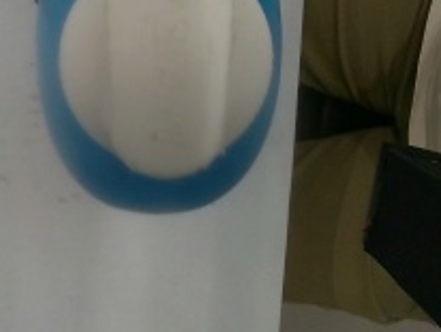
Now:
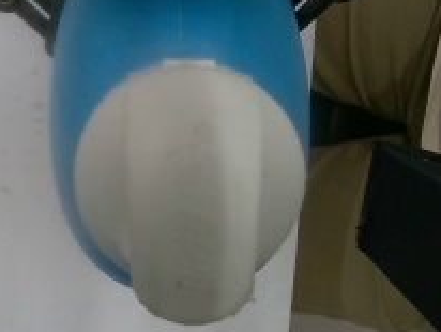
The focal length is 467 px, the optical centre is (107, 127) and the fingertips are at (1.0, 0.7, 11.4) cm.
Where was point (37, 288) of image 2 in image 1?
[35, 274]
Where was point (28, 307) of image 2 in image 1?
[27, 293]
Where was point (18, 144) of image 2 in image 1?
[16, 135]
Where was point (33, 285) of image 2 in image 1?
[31, 272]
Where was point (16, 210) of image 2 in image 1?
[14, 200]
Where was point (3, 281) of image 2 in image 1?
[1, 269]
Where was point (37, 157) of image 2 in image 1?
[35, 147]
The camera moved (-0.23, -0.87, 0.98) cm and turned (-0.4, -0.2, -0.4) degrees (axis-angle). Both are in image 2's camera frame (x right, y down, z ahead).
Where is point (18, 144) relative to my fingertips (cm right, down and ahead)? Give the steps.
In image 1: (16, 135)
Lens distortion: small
With the camera's turn undone = (16, 135) rotated by (0.4, 0.2, 0.4) degrees = (18, 131)
Shift in y = 131 - 144 = -13 px
Pixels from centre = 131 - 127 = 4 px
Depth = (focal length * move down - pixels from centre * move ahead) / shift = (467 * (-0.87) - 4 * 0.98) / (-13) = (-406.29 - 3.92) / (-13) = -410.21 / (-13) = 31.6 cm
Right of the camera = (x - centre x) * depth / focal length = (18 - 107) * 31.6 / 467 = -6.0 cm
Down from the camera = (y - centre y) * depth / focal length = (144 - 127) * 31.6 / 467 = 1.2 cm
From the fingertips = (right, down, depth) - fingertips = (-6.0, 1.2, 31.6) - (1.0, 0.7, 11.4) = (-7.0, 0.5, 20.2) cm
Between the fingers? no
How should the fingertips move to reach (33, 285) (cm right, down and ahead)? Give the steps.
In image 1: (31, 272)
Lens distortion: small
With the camera's turn undone = (31, 272) rotated by (0.4, 0.2, 0.4) degrees = (32, 268)
Shift in y = 268 - 285 = -17 px
Pixels from centre = 268 - 127 = 141 px
Depth = (focal length * move down - pixels from centre * move ahead) / shift = (467 * (-0.87) - 141 * 0.98) / (-17) = (-406.29 - 138.18) / (-17) = -544.47 / (-17) = 32.0 cm
Right of the camera = (x - centre x) * depth / focal length = (33 - 107) * 32.0 / 467 = -5.1 cm
Down from the camera = (y - centre y) * depth / focal length = (285 - 127) * 32.0 / 467 = 10.8 cm
From the fingertips = (right, down, depth) - fingertips = (-5.1, 10.8, 32.0) - (1.0, 0.7, 11.4) = (-6.1, 10.1, 20.6) cm
Between the fingers? no
